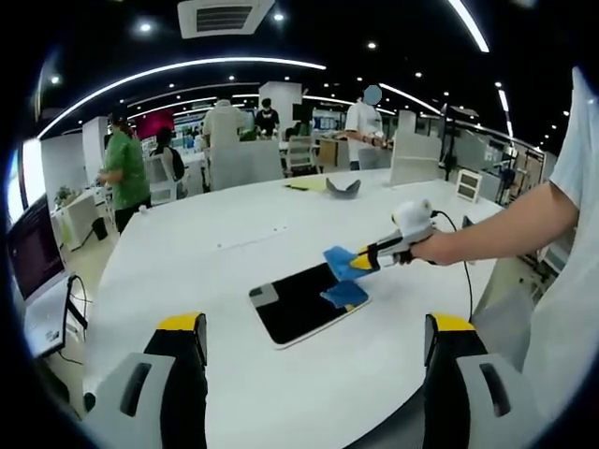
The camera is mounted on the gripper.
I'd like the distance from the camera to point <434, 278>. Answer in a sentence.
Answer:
The distance between the lens and point <434, 278> is 47 centimeters.
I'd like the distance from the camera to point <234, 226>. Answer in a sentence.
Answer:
The distance between the lens and point <234, 226> is 69 centimeters.
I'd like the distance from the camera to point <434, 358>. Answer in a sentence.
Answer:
The distance between the lens and point <434, 358> is 7 centimeters.
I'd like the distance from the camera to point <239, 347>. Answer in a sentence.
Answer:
The distance between the lens and point <239, 347> is 30 centimeters.
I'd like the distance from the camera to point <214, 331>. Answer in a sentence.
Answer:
The distance between the lens and point <214, 331> is 32 centimeters.
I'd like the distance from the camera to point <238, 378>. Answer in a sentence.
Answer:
The distance between the lens and point <238, 378> is 25 centimeters.
